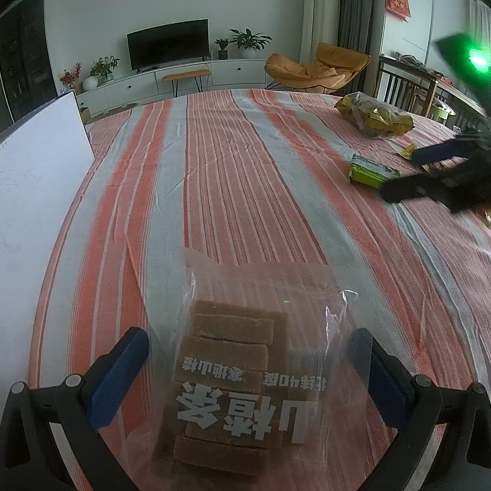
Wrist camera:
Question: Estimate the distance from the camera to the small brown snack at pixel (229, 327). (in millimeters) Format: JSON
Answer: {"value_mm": 95}

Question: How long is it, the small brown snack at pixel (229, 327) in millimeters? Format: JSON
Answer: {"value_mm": 35}

